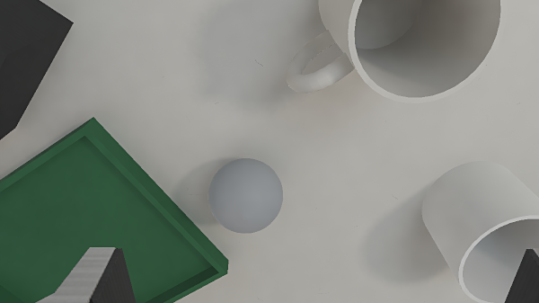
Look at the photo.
Check the wrist cam and decide if the hand goes up or down to aim at the surface at (341, 299).
Answer: down
What's the horizontal offset of the mug near (479, 212) from the tool tip in this view?
Answer: right by 132mm
How far does the mug near (479, 212) lie from the point of view of this shot?
Answer: 298mm
Do you know how far the fingertips are from the tray near (96, 216)?
Answer: 298mm
Can you tell me the distance from the gripper's fingers to the ball near (245, 195)?
Answer: 190mm
